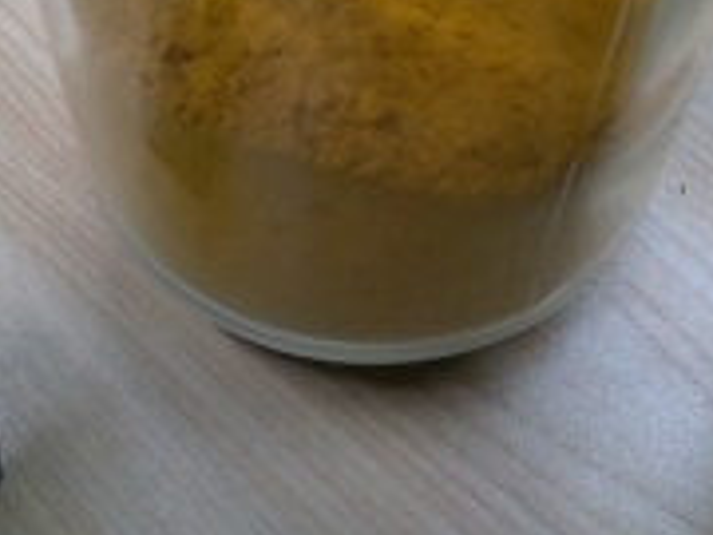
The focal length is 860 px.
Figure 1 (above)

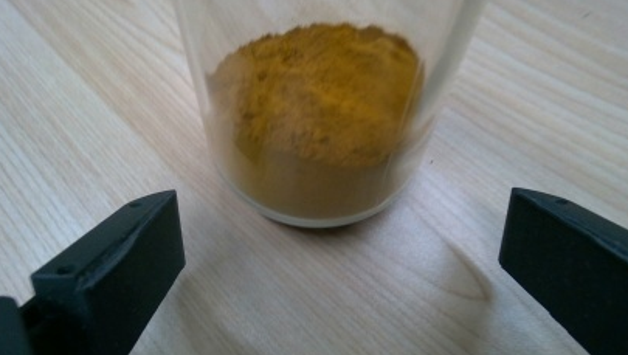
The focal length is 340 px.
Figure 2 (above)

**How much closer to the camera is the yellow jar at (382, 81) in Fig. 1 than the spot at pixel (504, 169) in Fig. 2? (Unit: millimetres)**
53

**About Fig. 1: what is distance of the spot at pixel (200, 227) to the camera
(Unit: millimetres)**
97

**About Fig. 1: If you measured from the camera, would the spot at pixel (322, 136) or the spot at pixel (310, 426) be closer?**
spot at pixel (322, 136)

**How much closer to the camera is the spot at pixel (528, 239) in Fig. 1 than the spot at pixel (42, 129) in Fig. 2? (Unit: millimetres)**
53

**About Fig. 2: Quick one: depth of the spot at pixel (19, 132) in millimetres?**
148

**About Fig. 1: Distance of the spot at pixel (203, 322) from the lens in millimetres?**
121

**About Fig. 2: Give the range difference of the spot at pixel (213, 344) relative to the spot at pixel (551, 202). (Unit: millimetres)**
29

